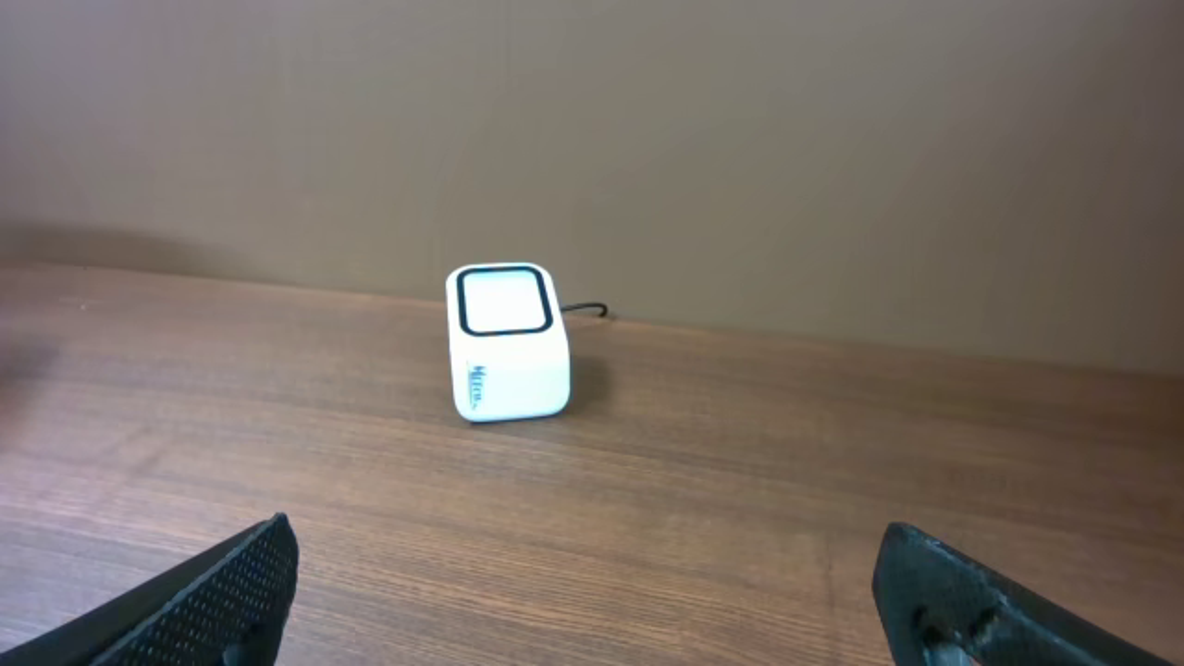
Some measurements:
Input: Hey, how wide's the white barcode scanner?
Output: 9.0 cm.
